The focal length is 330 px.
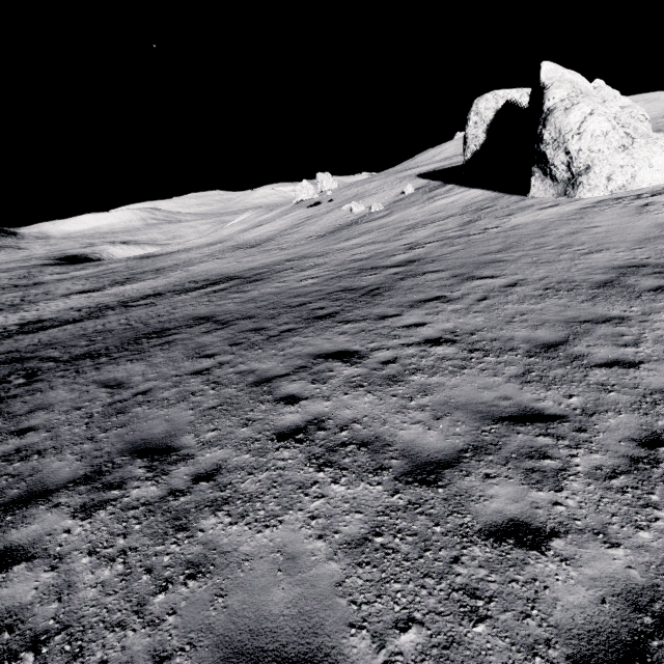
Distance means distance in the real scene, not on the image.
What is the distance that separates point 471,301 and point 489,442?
5792mm

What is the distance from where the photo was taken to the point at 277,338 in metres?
9.70

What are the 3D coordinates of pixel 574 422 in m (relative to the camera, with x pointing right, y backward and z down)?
(3.36, -4.60, 1.26)

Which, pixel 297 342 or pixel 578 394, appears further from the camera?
pixel 297 342

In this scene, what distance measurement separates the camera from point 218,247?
55562mm

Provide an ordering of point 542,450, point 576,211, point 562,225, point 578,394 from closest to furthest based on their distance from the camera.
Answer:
point 542,450 → point 578,394 → point 562,225 → point 576,211

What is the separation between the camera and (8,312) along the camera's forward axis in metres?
32.3

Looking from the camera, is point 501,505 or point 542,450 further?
point 542,450

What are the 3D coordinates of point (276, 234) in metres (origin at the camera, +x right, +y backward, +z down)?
(-8.07, -48.28, -14.11)

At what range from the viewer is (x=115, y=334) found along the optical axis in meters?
14.5

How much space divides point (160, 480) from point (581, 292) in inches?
405

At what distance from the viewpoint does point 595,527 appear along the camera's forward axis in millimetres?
3260

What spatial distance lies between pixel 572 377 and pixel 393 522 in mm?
4089

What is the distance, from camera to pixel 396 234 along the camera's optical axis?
23219 mm

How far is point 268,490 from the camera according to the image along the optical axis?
4332mm

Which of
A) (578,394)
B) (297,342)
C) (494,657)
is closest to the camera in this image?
(494,657)

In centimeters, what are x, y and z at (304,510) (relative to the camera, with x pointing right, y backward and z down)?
(-33, -395, 213)

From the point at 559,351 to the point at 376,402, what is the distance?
12.3 feet

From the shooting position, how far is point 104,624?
3.10m

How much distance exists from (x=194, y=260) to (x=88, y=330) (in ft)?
105

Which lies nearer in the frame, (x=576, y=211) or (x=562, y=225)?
(x=562, y=225)

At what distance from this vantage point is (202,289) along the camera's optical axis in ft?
74.2

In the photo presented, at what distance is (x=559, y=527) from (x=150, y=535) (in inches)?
177
